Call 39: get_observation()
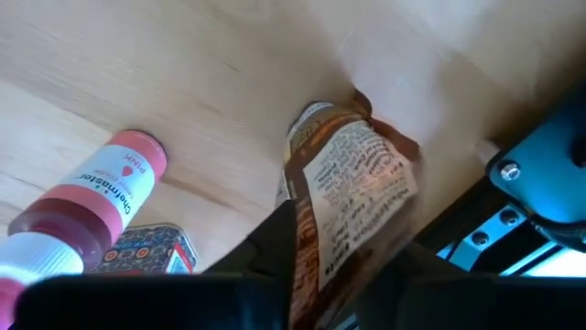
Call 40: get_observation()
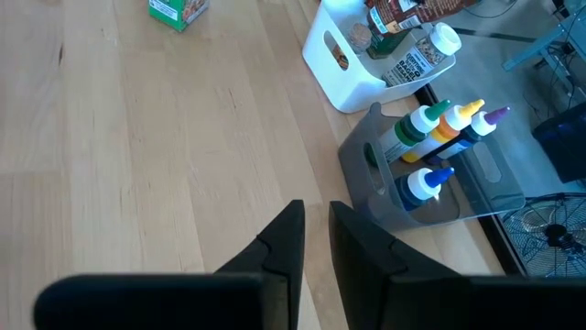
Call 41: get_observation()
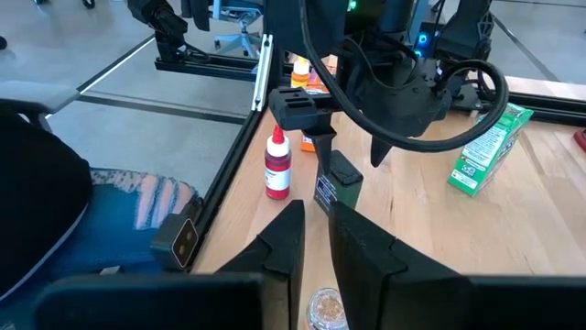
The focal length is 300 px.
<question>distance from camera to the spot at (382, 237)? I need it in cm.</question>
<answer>Roughly 7.5 cm.</answer>
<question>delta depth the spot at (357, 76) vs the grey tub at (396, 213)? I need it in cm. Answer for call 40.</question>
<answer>Roughly 6.3 cm.</answer>
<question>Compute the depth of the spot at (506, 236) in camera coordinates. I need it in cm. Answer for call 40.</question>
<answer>Roughly 40.7 cm.</answer>
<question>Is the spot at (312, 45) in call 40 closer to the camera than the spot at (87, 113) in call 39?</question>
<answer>No.</answer>
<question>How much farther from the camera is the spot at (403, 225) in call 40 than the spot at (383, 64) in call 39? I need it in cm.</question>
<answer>14.2 cm.</answer>
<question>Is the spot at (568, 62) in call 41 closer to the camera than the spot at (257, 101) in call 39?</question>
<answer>No.</answer>
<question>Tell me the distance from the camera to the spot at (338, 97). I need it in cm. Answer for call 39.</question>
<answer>Roughly 16.2 cm.</answer>
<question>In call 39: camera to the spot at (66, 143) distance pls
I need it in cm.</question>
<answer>Roughly 18.0 cm.</answer>
